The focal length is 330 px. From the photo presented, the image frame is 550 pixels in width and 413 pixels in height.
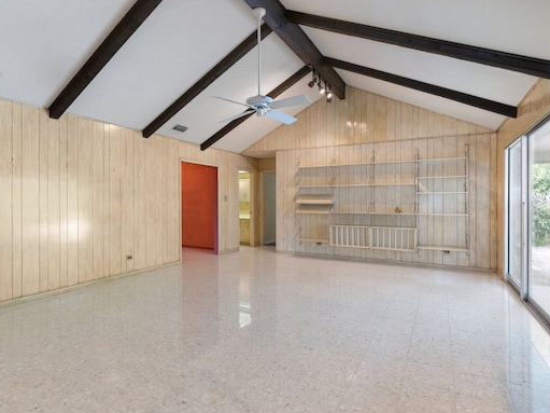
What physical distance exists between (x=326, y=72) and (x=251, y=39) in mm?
1930

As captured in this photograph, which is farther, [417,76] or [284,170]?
[284,170]

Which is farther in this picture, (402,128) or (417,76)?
(402,128)

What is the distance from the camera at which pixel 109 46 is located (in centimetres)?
359

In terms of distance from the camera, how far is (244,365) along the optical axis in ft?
8.62

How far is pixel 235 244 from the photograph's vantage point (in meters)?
8.61

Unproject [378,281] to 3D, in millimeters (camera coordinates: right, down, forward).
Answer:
(1654, 1221, 5441)

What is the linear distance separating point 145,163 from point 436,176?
5606 millimetres

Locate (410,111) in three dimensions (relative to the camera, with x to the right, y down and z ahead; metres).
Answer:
(2.70, -1.91, 6.79)

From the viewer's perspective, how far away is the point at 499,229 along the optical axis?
6.12 m

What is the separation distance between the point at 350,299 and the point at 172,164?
433 cm

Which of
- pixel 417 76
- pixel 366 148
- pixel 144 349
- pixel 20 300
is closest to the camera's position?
pixel 144 349

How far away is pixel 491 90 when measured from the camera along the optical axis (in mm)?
4526

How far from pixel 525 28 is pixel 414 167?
13.3 feet

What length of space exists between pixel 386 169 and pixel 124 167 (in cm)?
526

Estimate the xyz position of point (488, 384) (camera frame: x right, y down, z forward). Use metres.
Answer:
(1.51, 1.27, 2.47)

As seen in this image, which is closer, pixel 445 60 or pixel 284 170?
pixel 445 60

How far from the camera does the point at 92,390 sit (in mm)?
2192

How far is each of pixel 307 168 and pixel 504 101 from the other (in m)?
4.00

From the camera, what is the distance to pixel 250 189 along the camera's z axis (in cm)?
951

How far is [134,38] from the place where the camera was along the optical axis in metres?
3.78

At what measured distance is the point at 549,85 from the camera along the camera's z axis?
3431 mm

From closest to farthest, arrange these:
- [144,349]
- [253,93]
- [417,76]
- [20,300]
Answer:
1. [144,349]
2. [20,300]
3. [417,76]
4. [253,93]
